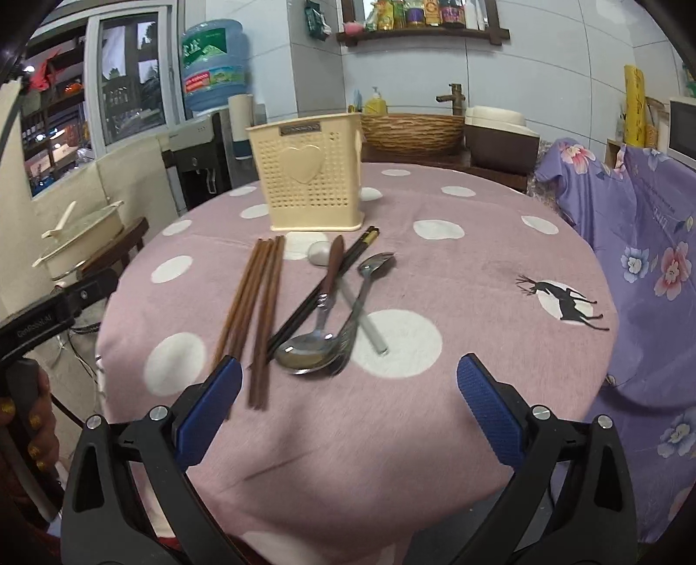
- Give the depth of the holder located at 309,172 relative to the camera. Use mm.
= 312
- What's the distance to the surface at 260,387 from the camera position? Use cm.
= 16.1
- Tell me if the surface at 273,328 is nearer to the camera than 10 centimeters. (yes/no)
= no
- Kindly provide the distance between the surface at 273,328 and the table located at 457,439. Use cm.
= 16.3
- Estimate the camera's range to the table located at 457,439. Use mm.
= 126
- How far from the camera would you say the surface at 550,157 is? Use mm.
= 538
